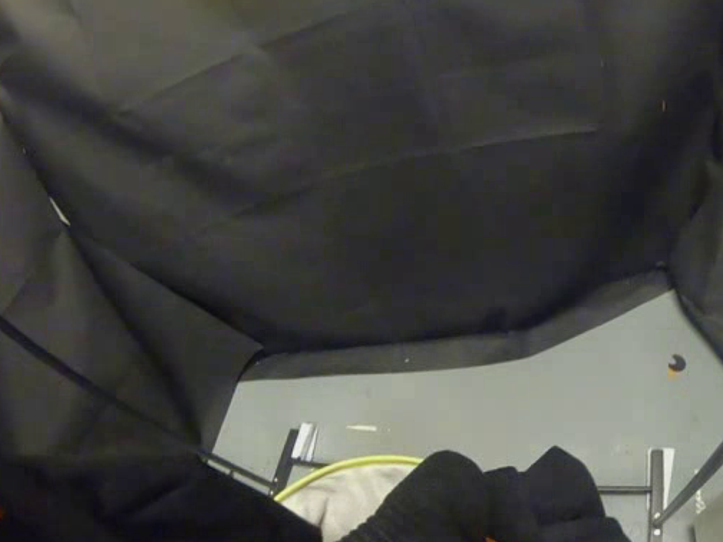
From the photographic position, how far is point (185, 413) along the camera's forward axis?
1.191m

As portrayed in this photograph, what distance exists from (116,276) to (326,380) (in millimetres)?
615

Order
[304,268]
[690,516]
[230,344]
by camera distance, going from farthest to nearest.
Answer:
1. [230,344]
2. [304,268]
3. [690,516]

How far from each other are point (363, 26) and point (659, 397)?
98.9 cm

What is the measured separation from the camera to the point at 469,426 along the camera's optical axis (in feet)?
2.938

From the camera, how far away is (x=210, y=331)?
44.80 inches

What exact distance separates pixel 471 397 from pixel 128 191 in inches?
36.63

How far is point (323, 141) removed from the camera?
82.2 cm

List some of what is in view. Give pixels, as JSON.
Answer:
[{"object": "black garment", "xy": [462, 512]}]

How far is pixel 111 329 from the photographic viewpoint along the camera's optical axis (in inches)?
42.02

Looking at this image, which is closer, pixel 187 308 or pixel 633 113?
pixel 633 113

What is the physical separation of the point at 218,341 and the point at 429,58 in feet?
2.948

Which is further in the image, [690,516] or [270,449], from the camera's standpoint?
[270,449]

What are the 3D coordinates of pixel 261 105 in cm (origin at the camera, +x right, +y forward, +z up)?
(-19.7, 79.8, 35.2)

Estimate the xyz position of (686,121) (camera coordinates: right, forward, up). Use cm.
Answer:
(57.4, 66.9, 35.9)

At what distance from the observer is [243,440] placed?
1100 mm

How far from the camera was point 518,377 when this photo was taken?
3.080 ft

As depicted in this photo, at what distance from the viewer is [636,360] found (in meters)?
0.850
